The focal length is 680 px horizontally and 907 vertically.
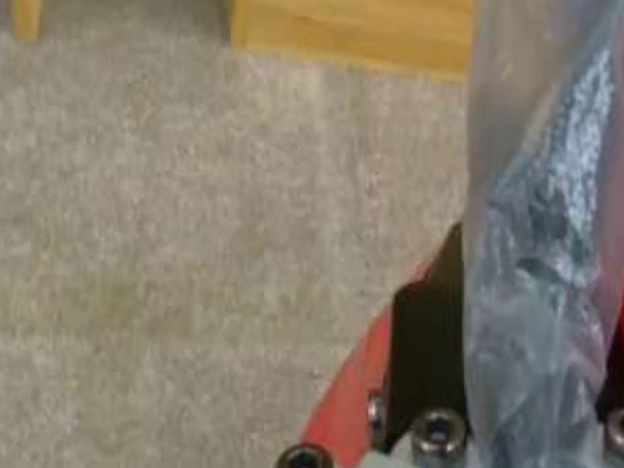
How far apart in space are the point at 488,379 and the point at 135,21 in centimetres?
68.0

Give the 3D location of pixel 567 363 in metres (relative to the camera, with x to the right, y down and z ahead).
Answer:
(0.036, 0.014, 0.090)

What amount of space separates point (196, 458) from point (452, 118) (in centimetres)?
41.0

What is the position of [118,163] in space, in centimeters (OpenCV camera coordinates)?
(-16.4, -4.6, 63.0)

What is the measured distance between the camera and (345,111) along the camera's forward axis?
72.4 centimetres

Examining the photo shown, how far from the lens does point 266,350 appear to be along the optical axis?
570 millimetres

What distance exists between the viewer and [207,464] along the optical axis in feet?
1.69

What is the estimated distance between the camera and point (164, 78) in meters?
0.69

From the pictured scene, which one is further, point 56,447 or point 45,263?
point 45,263

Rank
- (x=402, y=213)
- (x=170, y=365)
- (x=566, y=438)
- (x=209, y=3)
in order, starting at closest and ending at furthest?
(x=566, y=438) → (x=170, y=365) → (x=402, y=213) → (x=209, y=3)

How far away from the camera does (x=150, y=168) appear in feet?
2.08

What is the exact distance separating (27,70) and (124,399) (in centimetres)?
26.7

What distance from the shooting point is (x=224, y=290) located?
0.59 metres

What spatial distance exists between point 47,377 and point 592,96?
491 millimetres

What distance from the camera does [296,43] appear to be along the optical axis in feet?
2.41

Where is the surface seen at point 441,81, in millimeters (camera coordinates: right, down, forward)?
(151, -133, 783)

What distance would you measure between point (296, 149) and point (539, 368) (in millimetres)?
599

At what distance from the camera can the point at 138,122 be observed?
0.66 meters

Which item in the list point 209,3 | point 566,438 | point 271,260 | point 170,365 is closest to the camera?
point 566,438

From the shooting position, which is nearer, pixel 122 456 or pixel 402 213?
pixel 122 456

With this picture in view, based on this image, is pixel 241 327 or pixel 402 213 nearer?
pixel 241 327

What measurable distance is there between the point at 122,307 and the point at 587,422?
1.665 feet

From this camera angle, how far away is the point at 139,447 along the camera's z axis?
511 mm
